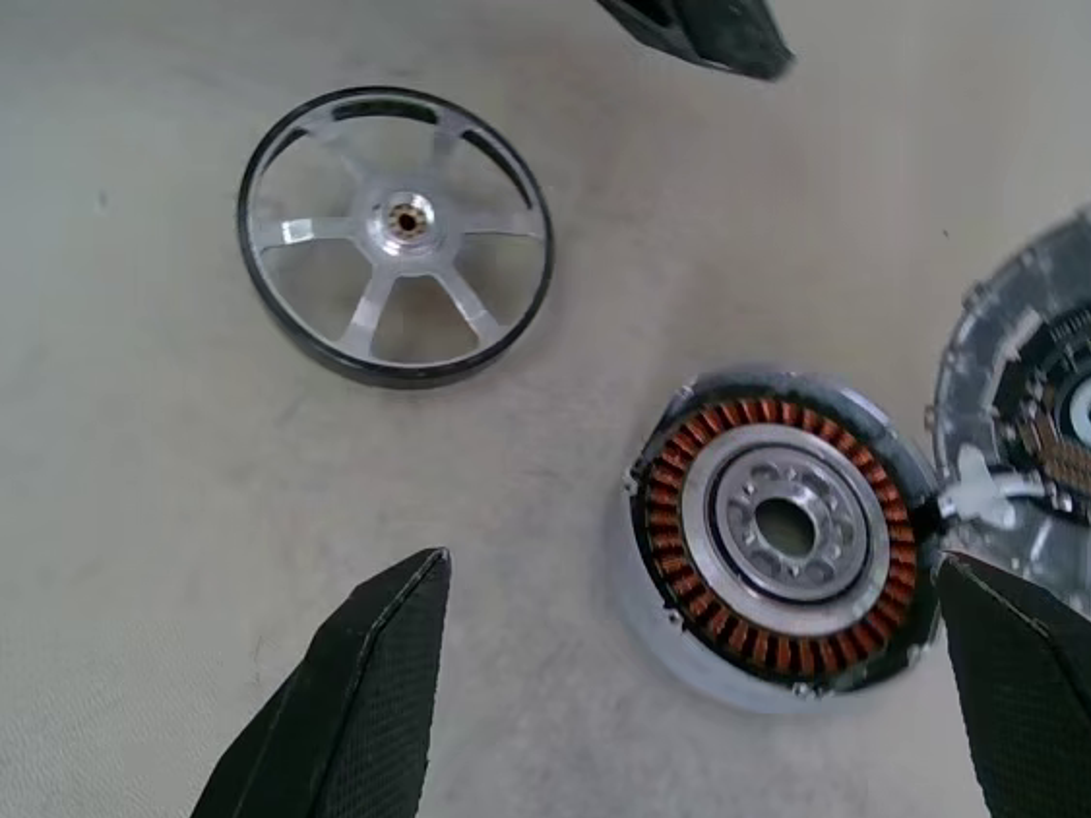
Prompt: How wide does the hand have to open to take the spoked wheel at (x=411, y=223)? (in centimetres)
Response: The spoked wheel at (x=411, y=223): about 8.6 centimetres.

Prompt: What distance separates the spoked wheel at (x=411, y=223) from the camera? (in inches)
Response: Around 8.4 inches.

